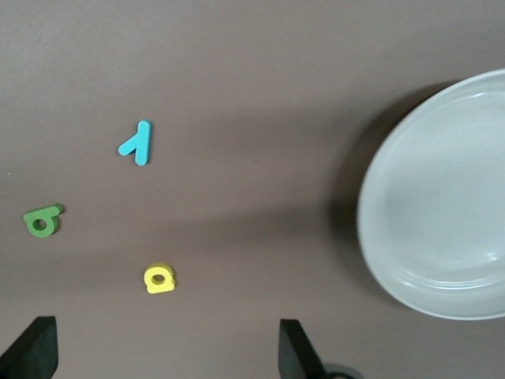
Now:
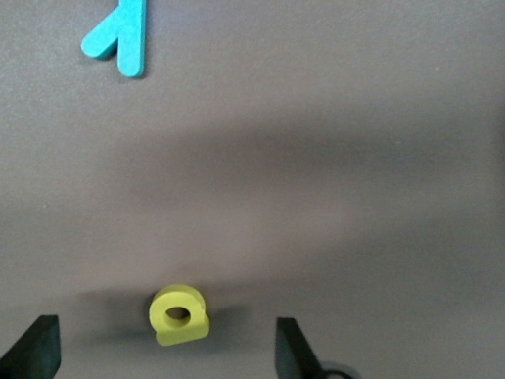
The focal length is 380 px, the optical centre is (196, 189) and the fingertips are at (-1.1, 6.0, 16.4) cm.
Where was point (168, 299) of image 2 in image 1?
[154, 270]
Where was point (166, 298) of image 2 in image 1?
[153, 270]
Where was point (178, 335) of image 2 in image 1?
[158, 288]
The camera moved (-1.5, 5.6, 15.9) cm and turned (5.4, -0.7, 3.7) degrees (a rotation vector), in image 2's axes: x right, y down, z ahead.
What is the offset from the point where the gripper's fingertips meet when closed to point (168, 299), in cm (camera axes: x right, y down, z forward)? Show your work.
In image 1: (154, 270)
Lens distortion: small
With the camera's turn undone = (154, 270) rotated by (-5.4, 0.7, -3.7) degrees = (164, 311)
Parallax in y = 311 - 299 = 12 px
Pixels from centre = 311 - 189 = 122 px
Depth = (focal length * move down - pixels from centre * move ahead) / parallax = (380 * 5.6 - 122 * 15.9) / 12 = (2128 - 1939.8) / 12 = 188.2 / 12 = 15.7 cm
Right of the camera = (x - centre x) * depth / focal length = (168 - 196) * 15.7 / 380 = -1.2 cm
Down from the camera = (y - centre y) * depth / focal length = (299 - 189) * 15.7 / 380 = 4.5 cm
From the fingertips = (right, down, depth) - fingertips = (-1.2, 4.5, 15.7) - (-1.1, 6.0, 16.4) = (-0.1, -1.5, -0.7) cm
Between the fingers? maybe
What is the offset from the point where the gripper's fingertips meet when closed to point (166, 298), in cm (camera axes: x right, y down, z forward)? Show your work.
In image 1: (153, 270)
Lens distortion: small, but the point shifts too little to triangulate reliably
Depth ≈ 16.4 cm
Right of the camera = (x - centre x) * depth / focal length = (166 - 196) * 16.4 / 380 = -1.3 cm
Down from the camera = (y - centre y) * depth / focal length = (298 - 189) * 16.4 / 380 = 4.7 cm
From the fingertips = (right, down, depth) - fingertips = (-1.3, 4.7, 16.4) - (-1.1, 6.0, 16.4) = (-0.2, -1.3, 0.0) cm
Between the fingers? maybe
